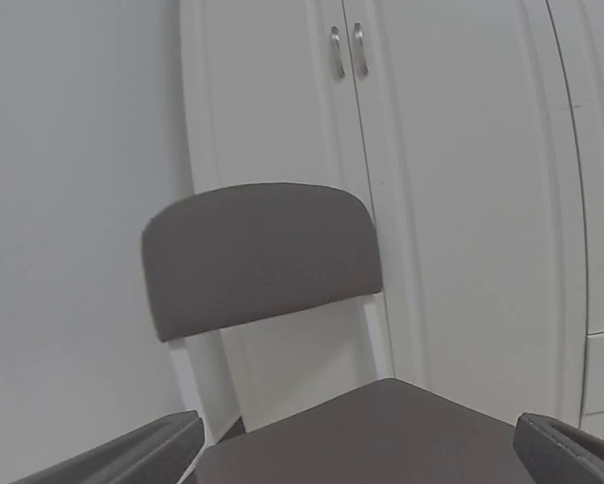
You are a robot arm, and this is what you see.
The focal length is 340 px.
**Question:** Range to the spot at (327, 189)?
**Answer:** I'd say 58.6 cm.

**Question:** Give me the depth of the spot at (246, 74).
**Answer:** The camera is 70.2 cm from the spot at (246, 74).

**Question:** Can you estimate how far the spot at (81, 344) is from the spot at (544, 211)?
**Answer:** Estimated: 97.4 cm.

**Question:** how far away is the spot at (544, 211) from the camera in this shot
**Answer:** Its depth is about 52.8 cm.

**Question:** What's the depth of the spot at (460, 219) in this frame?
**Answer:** I'd estimate 58.7 cm.

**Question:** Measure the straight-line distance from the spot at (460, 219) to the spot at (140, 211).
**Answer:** Approximately 79.2 cm.

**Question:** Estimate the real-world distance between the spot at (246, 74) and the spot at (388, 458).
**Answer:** Just about 74.3 cm.

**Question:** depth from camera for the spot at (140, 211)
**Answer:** That's 90.1 cm.

